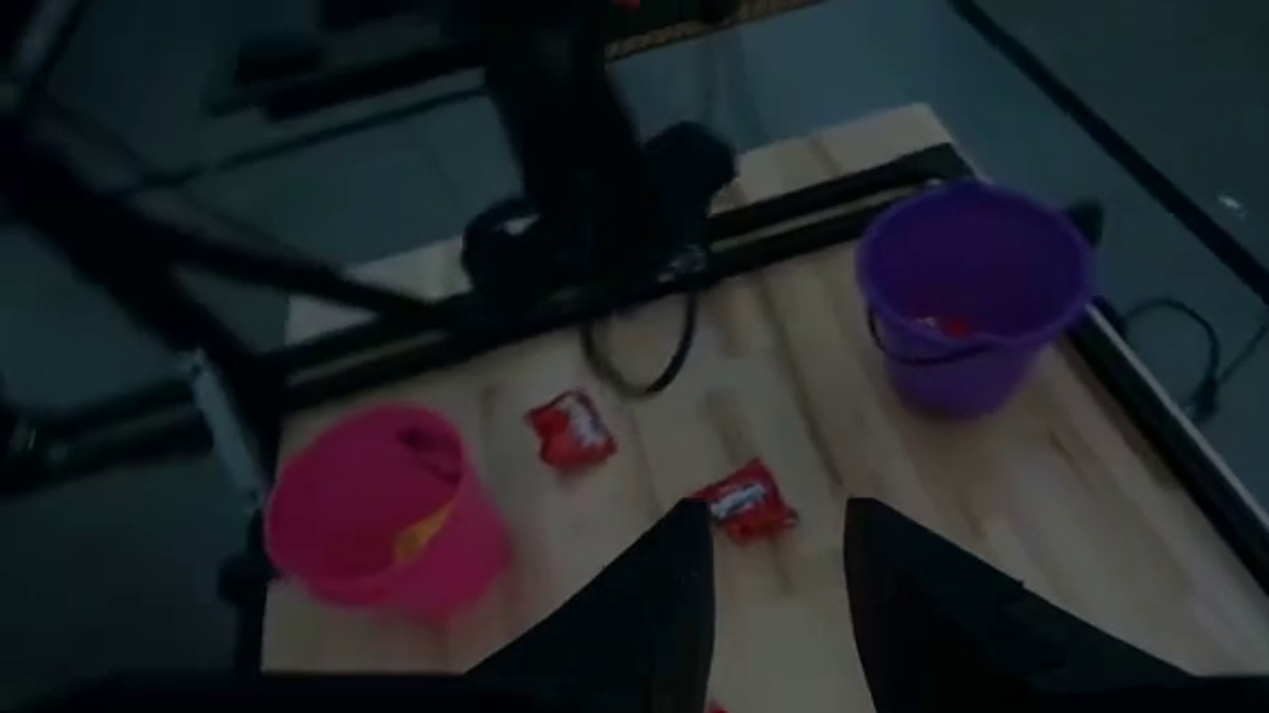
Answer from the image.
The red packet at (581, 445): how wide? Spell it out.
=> six centimetres
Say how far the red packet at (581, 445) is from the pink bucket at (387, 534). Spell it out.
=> seventeen centimetres
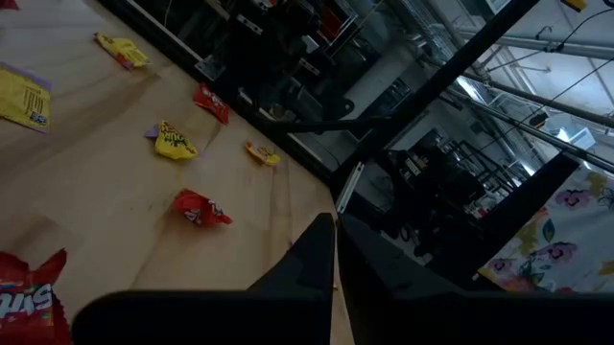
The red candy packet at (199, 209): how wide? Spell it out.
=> three centimetres
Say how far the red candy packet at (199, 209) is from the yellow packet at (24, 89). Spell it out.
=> twenty centimetres
